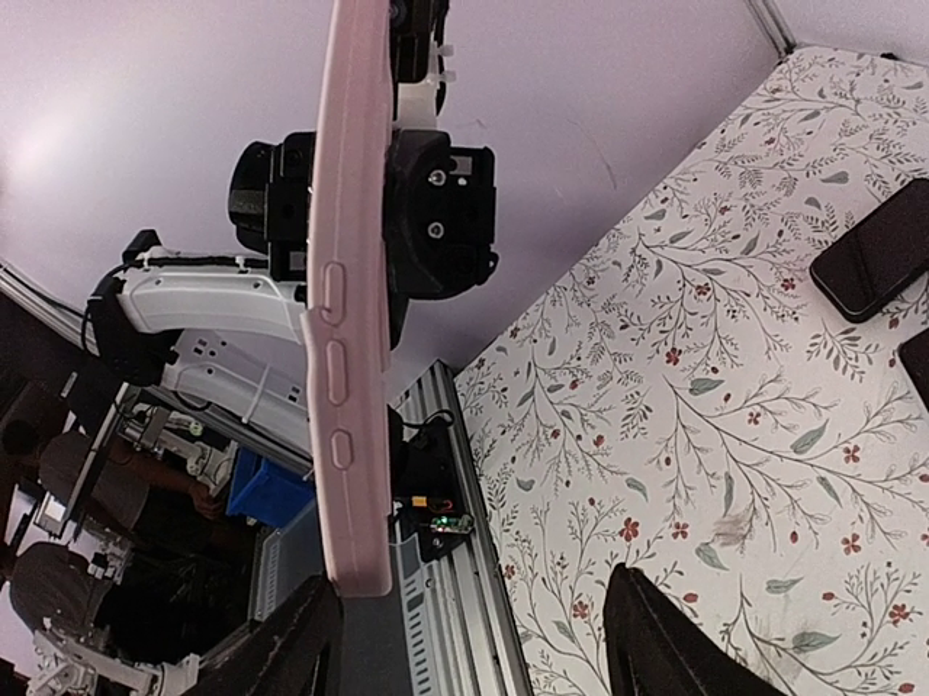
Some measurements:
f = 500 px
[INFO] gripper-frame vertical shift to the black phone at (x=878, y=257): up: 2.6 cm
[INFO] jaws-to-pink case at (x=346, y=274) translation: left: 2.3 cm / up: 6.1 cm / forward: 2.3 cm
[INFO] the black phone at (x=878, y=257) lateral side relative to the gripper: right
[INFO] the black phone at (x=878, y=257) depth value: 29.2 cm
